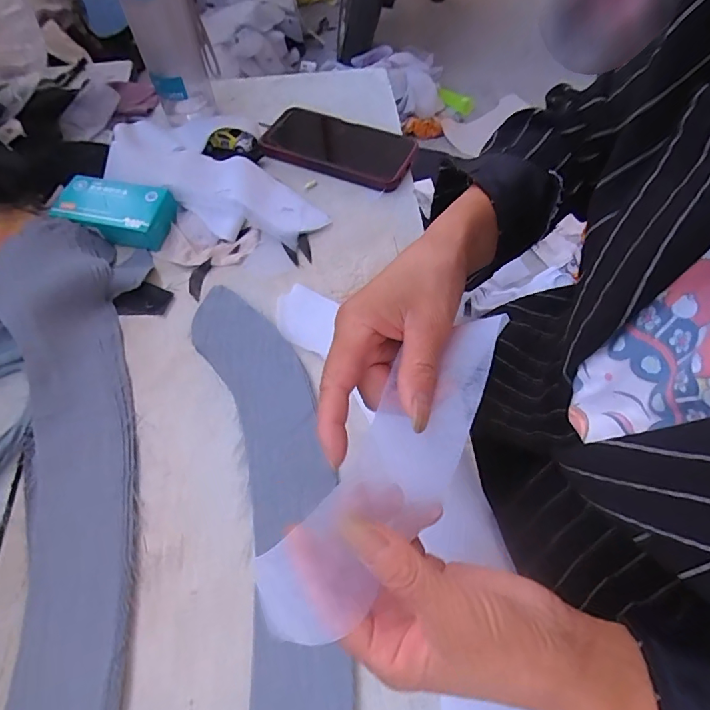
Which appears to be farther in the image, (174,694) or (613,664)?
(174,694)

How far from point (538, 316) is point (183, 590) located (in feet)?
1.368

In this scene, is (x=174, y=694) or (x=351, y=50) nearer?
(x=174, y=694)

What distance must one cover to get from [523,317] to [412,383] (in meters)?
0.319

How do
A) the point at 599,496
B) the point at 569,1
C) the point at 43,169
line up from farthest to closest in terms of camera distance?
the point at 569,1 → the point at 43,169 → the point at 599,496

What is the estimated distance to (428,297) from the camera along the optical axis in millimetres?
257

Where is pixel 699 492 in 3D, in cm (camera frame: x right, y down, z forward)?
(15.3, 6.1, 21.2)

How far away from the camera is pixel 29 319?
0.392m

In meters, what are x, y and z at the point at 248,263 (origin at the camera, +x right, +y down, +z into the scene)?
(-0.102, -0.088, 0.455)

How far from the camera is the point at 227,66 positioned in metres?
1.185

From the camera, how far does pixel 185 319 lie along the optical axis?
1.395 ft

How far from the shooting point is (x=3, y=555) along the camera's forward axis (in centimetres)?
33.0

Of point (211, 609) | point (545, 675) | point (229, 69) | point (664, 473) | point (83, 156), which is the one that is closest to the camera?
point (545, 675)

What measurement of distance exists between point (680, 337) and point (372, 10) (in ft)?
4.159

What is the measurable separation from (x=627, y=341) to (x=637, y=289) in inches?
1.41

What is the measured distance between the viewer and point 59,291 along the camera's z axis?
41.1cm

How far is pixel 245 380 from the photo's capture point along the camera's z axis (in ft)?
1.277

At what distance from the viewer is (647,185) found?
24.9cm

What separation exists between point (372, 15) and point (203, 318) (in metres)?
1.147

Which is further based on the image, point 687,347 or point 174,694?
point 174,694

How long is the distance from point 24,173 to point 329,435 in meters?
0.423

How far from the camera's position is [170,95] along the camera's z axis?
1.749 feet

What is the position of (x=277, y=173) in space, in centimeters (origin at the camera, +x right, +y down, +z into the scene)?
(-8.4, -19.6, 51.5)
